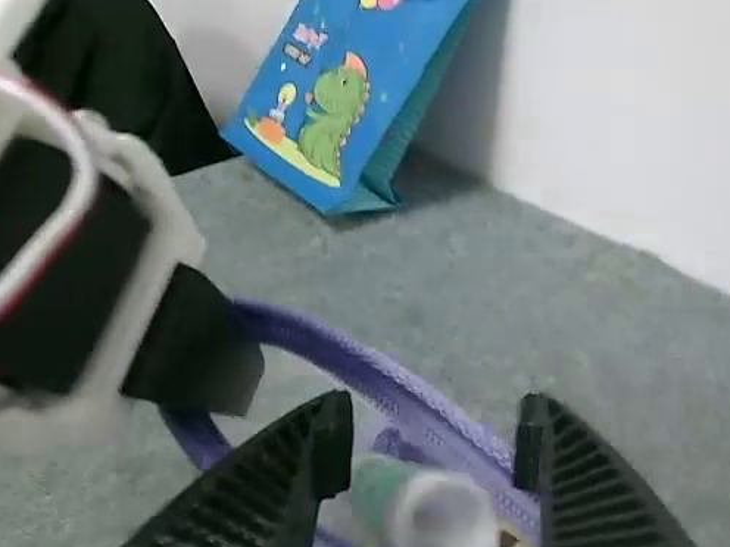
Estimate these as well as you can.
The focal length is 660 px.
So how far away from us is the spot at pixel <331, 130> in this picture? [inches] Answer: 22.5 in.
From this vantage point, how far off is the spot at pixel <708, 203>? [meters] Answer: 0.452 m.
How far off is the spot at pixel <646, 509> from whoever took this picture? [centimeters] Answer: 8.9 cm.
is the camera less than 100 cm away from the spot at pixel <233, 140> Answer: Yes.
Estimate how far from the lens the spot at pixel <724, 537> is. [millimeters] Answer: 301 mm.
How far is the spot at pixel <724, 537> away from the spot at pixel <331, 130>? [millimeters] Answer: 417 mm.
